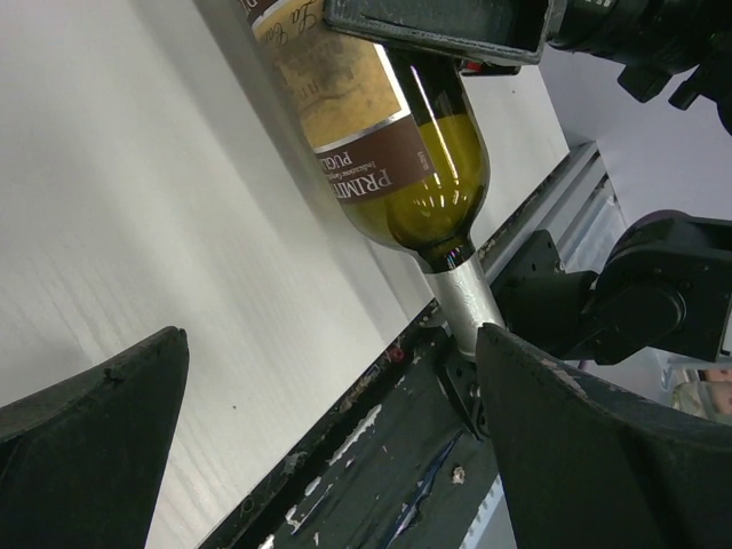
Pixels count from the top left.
- Is the wine bottle past the 2 in mark from the gripper's fingertips when measured in a straight line?
A) No
B) Yes
- B
- Determine whether the gripper, moving straight ahead, would miss the brown label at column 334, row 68 by more than 0.66 in. Is it so?
A) No
B) Yes
- B
